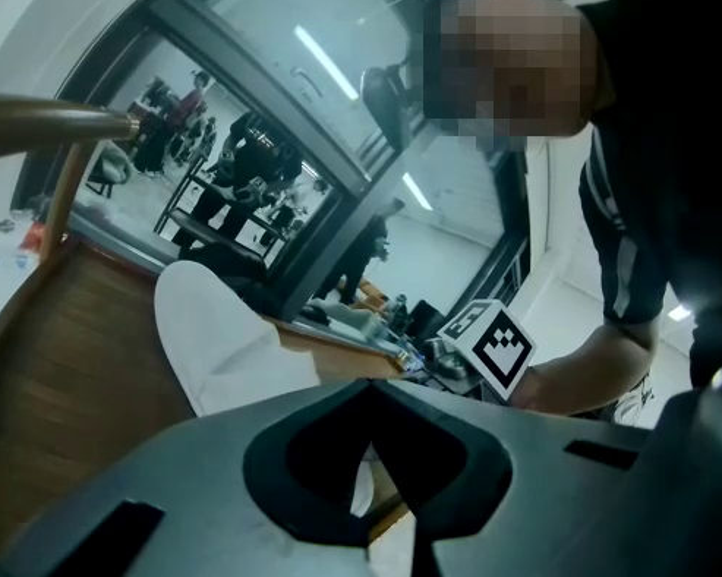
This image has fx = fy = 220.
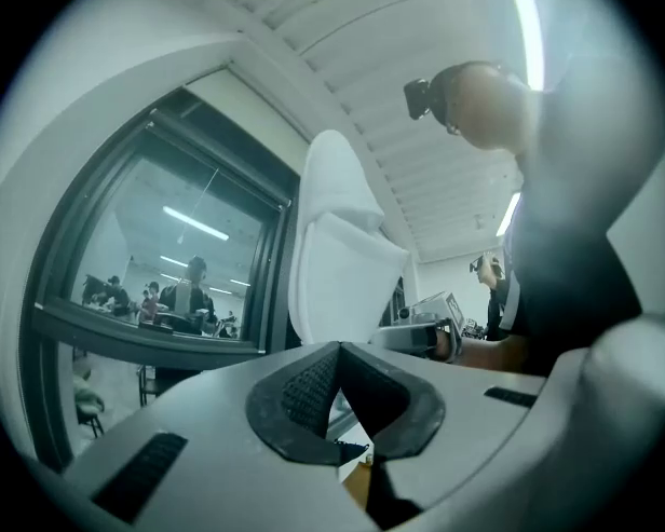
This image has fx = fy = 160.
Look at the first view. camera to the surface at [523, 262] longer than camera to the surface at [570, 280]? No.
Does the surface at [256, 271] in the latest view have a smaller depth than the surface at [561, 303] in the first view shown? Yes.
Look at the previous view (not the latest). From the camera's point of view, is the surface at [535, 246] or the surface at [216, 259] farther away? surface at [535, 246]
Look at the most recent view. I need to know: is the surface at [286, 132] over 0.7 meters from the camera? Yes.
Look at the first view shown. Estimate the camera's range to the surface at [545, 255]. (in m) 2.5
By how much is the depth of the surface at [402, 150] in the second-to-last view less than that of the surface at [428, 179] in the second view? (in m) 1.1
